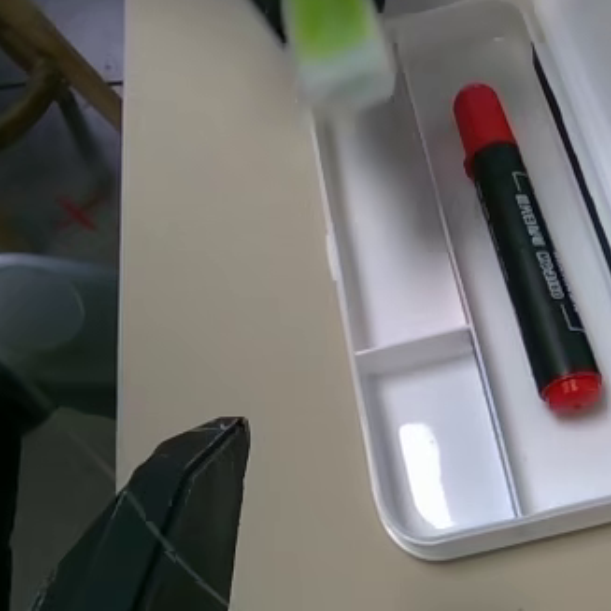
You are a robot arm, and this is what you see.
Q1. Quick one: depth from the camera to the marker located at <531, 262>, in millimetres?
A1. 224

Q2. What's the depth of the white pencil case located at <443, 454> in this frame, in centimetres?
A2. 21.6

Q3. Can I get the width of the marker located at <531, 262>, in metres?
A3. 0.016

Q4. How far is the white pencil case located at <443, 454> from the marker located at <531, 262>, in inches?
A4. 2.5

